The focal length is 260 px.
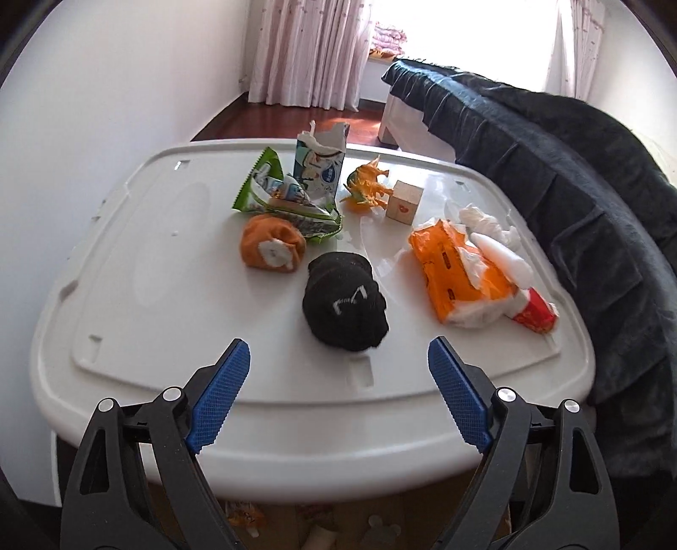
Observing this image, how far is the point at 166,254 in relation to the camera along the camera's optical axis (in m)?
0.211

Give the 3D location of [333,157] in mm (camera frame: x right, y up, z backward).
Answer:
(-8, 123, -253)

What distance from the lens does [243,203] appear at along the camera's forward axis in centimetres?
25.5

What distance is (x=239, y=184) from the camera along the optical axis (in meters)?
0.294

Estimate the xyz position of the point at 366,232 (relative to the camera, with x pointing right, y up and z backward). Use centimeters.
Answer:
(2.7, 4.6, -27.6)

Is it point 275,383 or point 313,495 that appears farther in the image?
point 275,383

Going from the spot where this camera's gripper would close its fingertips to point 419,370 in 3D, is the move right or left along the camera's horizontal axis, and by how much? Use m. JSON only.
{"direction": "right", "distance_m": 0.059}

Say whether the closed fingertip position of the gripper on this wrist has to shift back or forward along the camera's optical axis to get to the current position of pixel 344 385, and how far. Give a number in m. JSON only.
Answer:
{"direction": "forward", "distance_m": 0.037}

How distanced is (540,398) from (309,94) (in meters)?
1.942

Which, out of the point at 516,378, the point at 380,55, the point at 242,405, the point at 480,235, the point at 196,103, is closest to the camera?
the point at 242,405

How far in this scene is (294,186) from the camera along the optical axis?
206 millimetres

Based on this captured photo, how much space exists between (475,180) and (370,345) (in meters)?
0.417

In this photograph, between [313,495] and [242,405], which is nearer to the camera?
[313,495]

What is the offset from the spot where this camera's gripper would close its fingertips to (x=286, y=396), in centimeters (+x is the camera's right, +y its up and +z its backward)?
(-3.6, -4.5, -2.6)

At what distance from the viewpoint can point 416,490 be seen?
129mm

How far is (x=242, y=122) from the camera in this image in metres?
1.300

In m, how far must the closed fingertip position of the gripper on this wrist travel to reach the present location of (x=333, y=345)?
0.047

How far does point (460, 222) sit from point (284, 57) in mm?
1764

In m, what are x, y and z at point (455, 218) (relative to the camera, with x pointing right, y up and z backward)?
(0.156, 0.077, -0.325)

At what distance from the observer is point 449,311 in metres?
0.209

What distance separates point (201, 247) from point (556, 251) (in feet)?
1.484

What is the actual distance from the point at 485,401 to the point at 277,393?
132 mm

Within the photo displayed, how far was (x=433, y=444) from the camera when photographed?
0.462ft

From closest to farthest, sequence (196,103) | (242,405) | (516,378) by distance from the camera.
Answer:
(242,405)
(516,378)
(196,103)

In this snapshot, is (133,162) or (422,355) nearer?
(422,355)

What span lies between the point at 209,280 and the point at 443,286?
0.674 ft

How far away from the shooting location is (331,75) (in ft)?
4.559
